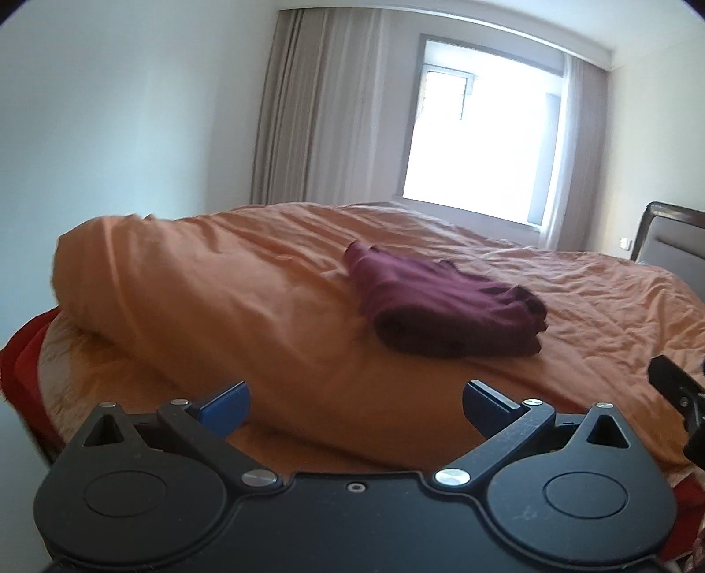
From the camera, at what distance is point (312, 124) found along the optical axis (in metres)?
2.672

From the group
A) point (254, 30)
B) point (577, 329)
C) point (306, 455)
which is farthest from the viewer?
point (254, 30)

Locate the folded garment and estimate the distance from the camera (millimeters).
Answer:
(445,309), 306 millimeters

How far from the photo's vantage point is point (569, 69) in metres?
2.011

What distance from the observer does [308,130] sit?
2697 mm

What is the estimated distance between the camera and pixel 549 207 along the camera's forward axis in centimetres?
260.0

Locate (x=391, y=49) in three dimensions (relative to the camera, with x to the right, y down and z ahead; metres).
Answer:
(0.312, -2.327, 2.359)

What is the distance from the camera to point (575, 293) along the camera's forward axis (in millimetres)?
657

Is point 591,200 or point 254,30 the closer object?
point 254,30

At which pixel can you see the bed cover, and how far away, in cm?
[229,287], 36.7 cm

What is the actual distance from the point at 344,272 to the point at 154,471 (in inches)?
18.74

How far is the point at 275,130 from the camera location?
2716mm

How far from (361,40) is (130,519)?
3312 millimetres

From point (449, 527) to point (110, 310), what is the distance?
0.426m

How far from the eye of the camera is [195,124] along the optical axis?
1.825 m

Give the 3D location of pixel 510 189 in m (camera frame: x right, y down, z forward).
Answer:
(1.533, -1.137, 2.920)

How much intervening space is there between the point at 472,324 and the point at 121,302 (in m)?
0.389

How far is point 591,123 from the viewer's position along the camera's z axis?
2.147m
